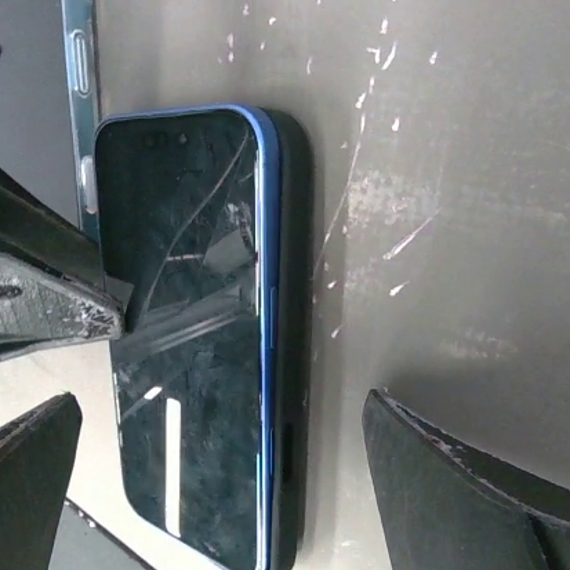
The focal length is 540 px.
| gripper approach offset of the phone near (206, 187) (inches) | 1.8 |
